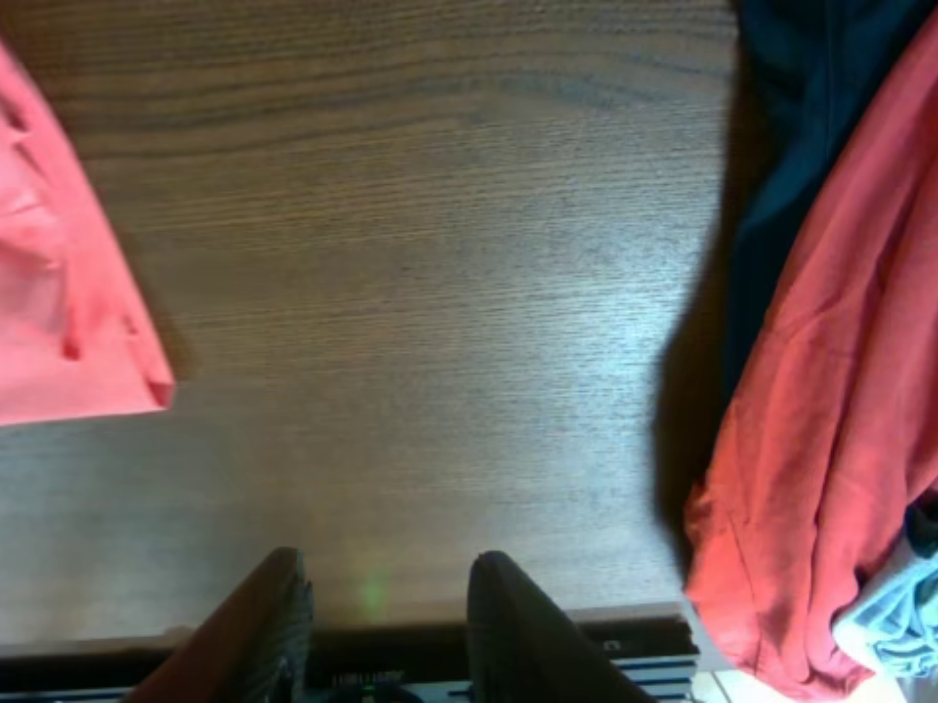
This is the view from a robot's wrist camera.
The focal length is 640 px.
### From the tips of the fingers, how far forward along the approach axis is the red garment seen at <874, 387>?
0.131 metres

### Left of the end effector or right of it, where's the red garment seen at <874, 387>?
Right

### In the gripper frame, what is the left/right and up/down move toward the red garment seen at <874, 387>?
Right by 0.177 metres, down by 0.036 metres

